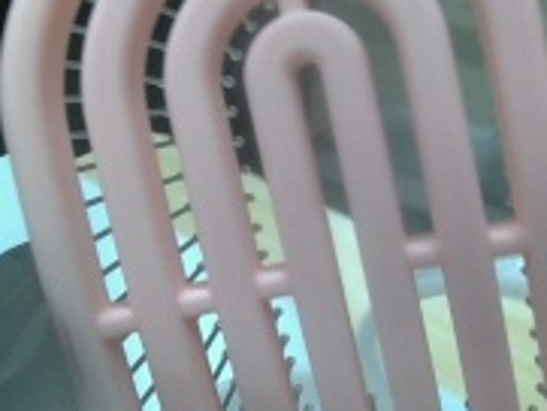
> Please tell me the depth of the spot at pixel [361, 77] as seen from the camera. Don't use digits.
three inches
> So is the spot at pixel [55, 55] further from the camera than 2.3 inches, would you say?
yes
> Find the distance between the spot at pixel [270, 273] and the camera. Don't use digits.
three inches
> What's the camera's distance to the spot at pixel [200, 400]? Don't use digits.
three inches
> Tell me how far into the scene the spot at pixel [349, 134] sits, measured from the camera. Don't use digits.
three inches
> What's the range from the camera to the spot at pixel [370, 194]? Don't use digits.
three inches
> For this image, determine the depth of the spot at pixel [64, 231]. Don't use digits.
three inches
